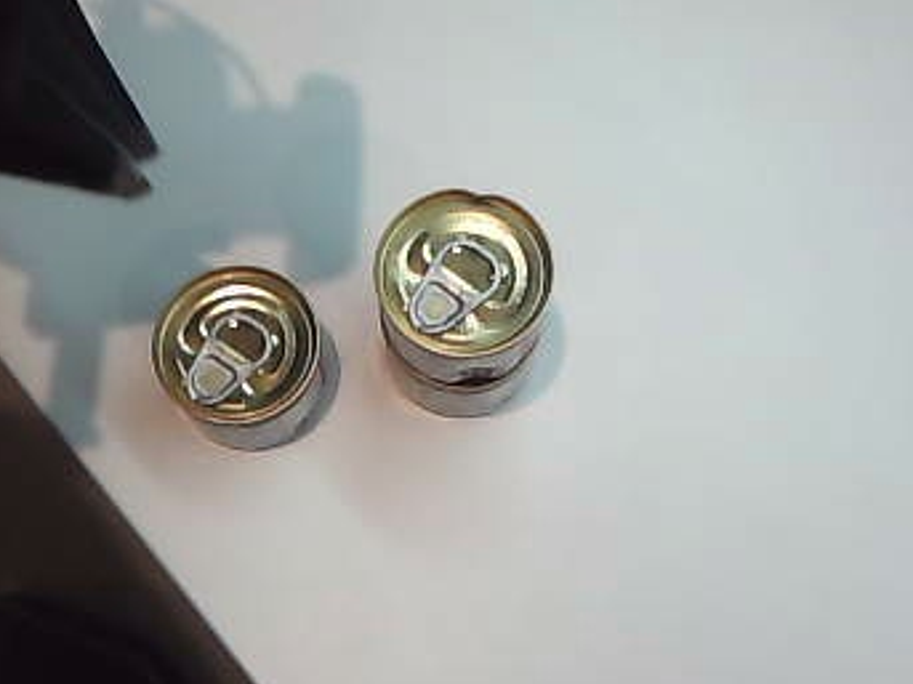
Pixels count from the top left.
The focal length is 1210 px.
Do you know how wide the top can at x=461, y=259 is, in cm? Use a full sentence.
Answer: To grasp the top can at x=461, y=259, the gripper must open about 5.2 centimetres.
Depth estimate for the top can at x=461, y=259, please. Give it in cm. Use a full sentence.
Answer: Seen from the camera, the top can at x=461, y=259 lies at a depth of 36.5 centimetres.
